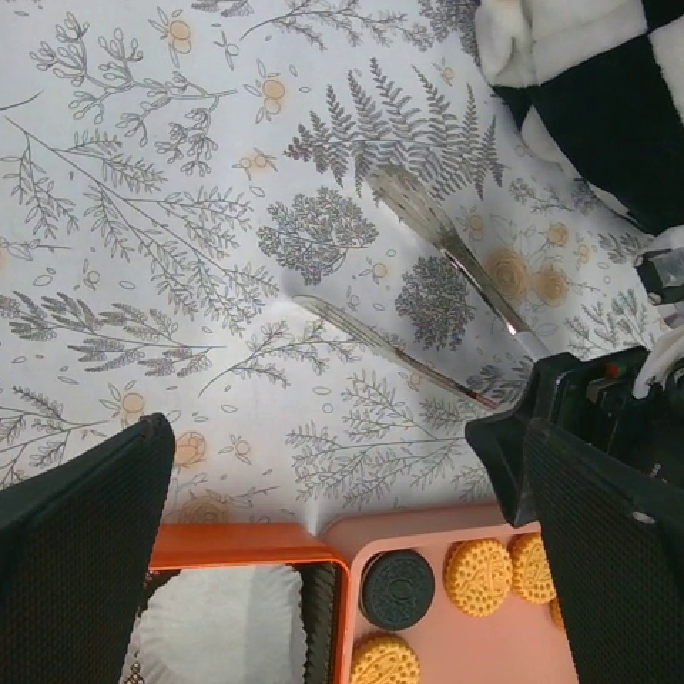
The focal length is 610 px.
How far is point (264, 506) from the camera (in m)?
0.35
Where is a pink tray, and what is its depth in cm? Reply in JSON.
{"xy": [509, 647], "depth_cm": 39.8}
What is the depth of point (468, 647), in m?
0.38
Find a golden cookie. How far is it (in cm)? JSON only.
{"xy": [479, 562], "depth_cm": 37.3}
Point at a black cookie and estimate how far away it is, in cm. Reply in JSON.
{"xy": [399, 580], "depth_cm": 34.7}
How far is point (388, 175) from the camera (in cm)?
38.5
